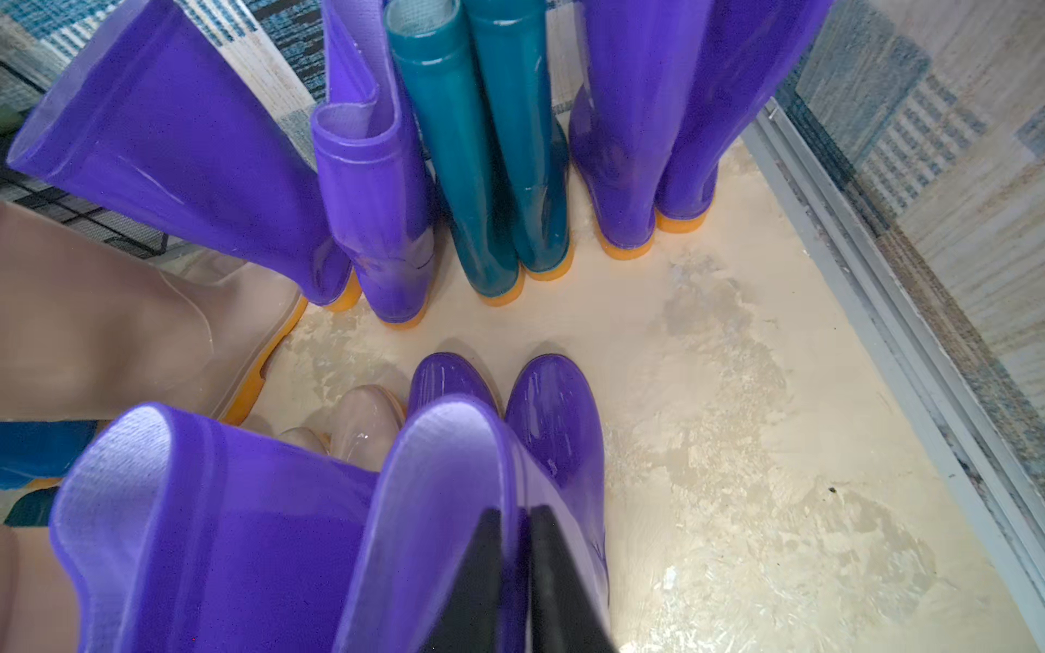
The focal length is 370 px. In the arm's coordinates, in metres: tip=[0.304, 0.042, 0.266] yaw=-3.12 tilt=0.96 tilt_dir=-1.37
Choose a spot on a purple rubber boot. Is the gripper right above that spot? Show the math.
Purple rubber boot: at (556, 418)
Going straight down, the gripper lands at: (518, 532)
Gap right in the picture ≈ -0.018 m, ignoring height (the point only appears right of the landing spot because of the viewpoint)
Gap up in the picture ≈ 0.078 m
Picture right, in the arm's axes = (cos(yaw), sin(yaw)) = (cos(-3.12), sin(-3.12)) = (-1.000, -0.022)
Picture up, in the arm's axes = (-sin(yaw), cos(yaw)) = (0.022, -1.000)
Move = gap right × picture right + gap up × picture up = -0.018 × (-1.000, -0.022) + 0.078 × (0.022, -1.000) = (0.020, -0.078) m
Target = tip + move = (0.304, 0.042) + (0.020, -0.078) = (0.324, -0.036) m
Distance to move = √(0.020² + (-0.078)²) = 0.081 m
Lined up (within 0.02 m)? 0.081 ≥ 0.02, so no
